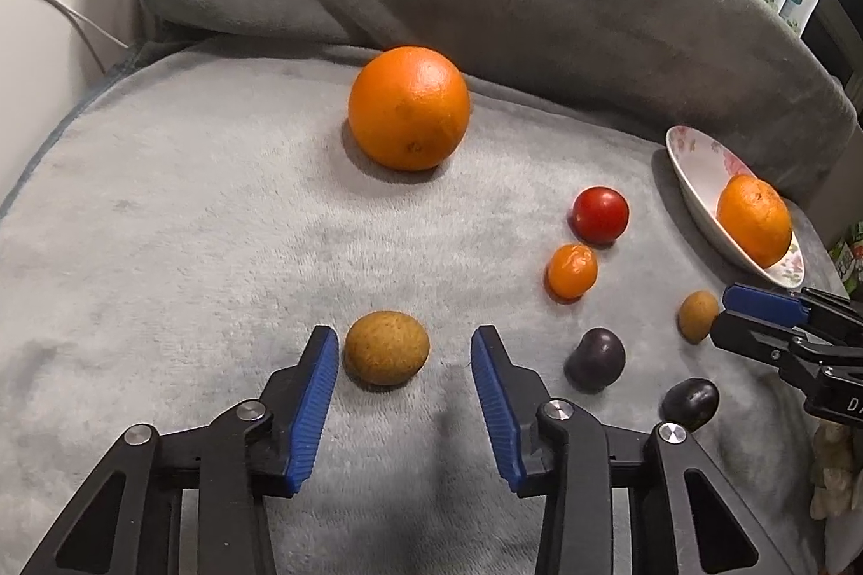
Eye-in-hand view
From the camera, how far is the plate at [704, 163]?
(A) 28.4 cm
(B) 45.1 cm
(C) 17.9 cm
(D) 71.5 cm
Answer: A
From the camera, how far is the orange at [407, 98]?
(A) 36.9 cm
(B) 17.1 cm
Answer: B
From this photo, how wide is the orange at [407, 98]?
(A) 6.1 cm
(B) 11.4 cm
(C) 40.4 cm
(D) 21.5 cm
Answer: A
